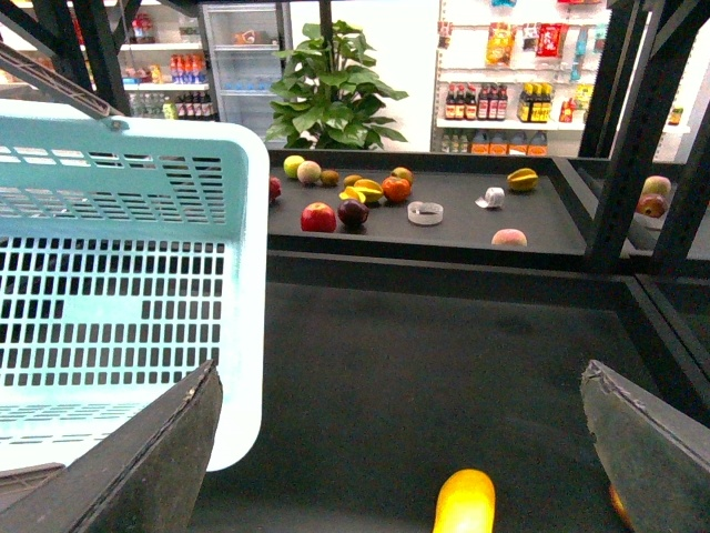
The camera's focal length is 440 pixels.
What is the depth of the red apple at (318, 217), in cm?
113.1
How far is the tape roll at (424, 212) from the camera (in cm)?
117.3
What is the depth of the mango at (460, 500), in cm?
49.3
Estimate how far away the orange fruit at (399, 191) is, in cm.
130.5
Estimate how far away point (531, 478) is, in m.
0.555
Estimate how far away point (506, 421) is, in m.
0.632
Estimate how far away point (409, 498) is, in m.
0.537
